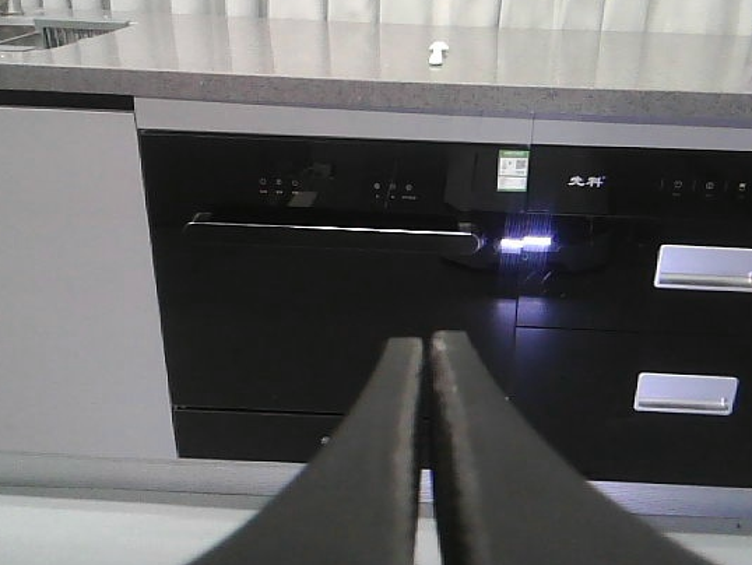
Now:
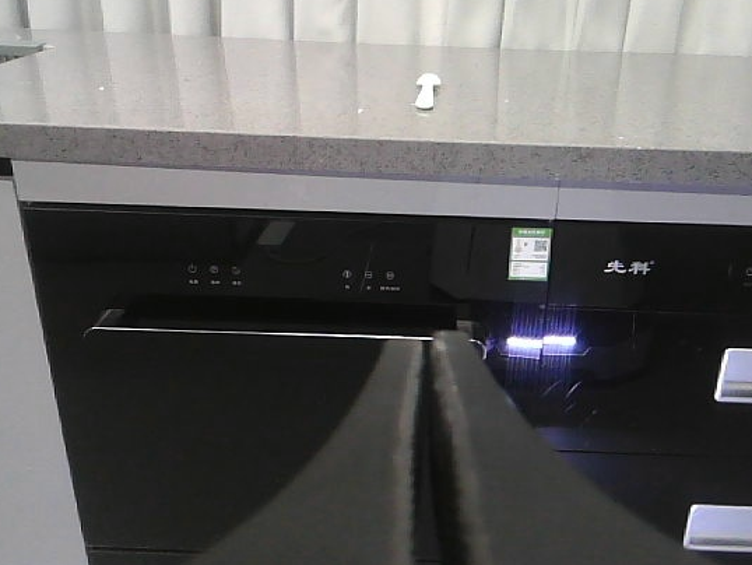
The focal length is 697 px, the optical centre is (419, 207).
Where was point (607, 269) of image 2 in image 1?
[570, 182]
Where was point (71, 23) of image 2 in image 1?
[144, 7]
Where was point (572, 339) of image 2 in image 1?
[548, 239]
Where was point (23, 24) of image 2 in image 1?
[104, 7]
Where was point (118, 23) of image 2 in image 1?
[182, 6]
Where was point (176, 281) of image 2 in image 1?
[251, 191]
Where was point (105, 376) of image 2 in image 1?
[195, 265]
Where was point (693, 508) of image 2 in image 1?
[641, 375]
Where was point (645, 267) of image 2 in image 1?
[598, 181]
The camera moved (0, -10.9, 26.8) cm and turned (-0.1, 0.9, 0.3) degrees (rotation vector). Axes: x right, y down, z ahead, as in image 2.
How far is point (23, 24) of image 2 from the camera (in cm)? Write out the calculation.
Match in image 1: (104, 7)
Lens distortion: small
Corrected for the turn = (104, 7) rotated by (0.1, -0.9, -0.3) degrees = (89, 6)
Disparity in x = 89 − 23 = 66 px
Pixels from centre = 89 − 419 = -330 px
Depth = (focal length × move right − pixels from centre × move ahead) / disparity = (697 × 0 − (-330) × 26.8) / 66 = (0 − (-8844)) / 66 = 8844 / 66 = 134.0 cm
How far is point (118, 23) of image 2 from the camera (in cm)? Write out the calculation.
Match in image 1: (182, 6)
Lens distortion: small
Corrected for the turn = (182, 6) rotated by (0.1, -0.9, -0.3) degrees = (169, 5)
Disparity in x = 169 − 118 = 51 px
Pixels from centre = 169 − 419 = -250 px
Depth = (focal length × move right − pixels from centre × move ahead) / disparity = (697 × 0 − (-250) × 26.8) / 51 = (0 − (-6700)) / 51 = 6700 / 51 = 131.4 cm
